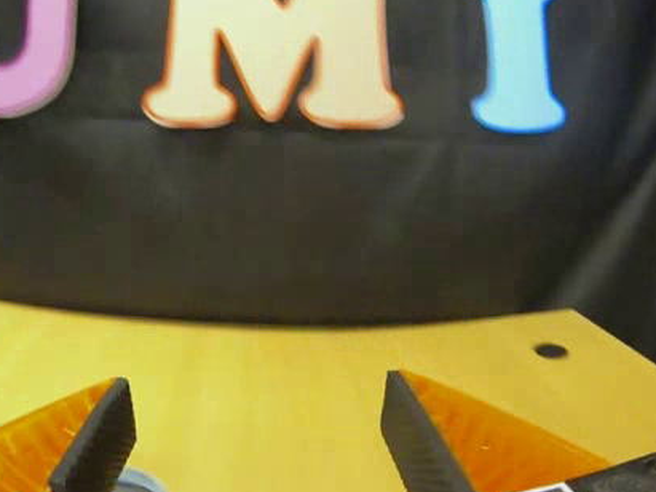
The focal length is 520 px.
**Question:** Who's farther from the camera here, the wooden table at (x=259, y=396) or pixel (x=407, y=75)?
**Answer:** pixel (x=407, y=75)

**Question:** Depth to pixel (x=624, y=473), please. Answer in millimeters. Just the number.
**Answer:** 81

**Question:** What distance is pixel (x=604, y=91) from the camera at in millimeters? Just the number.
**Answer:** 746

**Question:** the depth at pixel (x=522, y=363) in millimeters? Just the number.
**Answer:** 679

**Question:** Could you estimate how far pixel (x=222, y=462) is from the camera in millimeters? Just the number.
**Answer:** 449

